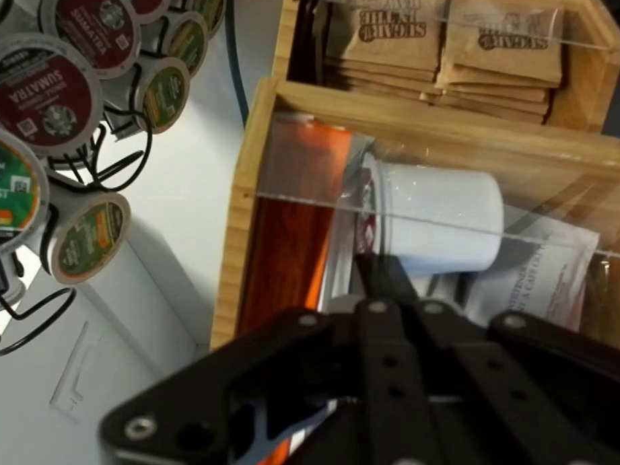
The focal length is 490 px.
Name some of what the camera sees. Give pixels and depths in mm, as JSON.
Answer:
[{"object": "white capsule", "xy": [437, 221], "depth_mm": 169}]

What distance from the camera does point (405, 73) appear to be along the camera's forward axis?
0.279 meters

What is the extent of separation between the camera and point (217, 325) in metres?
0.173

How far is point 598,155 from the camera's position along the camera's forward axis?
190mm

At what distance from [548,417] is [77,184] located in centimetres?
21.8

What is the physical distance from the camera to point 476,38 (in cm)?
27.1

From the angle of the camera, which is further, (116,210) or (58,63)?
(116,210)

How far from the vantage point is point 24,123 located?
20.4 centimetres

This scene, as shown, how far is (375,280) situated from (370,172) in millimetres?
46

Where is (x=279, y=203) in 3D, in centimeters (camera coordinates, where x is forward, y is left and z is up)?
(18.4, 1.2, 1.1)

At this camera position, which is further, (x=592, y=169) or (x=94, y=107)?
(x=94, y=107)

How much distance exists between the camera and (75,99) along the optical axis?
21.6cm

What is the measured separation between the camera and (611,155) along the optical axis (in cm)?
19.0

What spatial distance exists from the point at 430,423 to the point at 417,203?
10.0 centimetres

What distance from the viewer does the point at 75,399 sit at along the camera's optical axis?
63.6cm

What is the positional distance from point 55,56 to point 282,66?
0.104 m

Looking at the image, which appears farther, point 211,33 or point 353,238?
point 211,33

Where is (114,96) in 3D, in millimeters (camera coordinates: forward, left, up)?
(291, 117, 81)
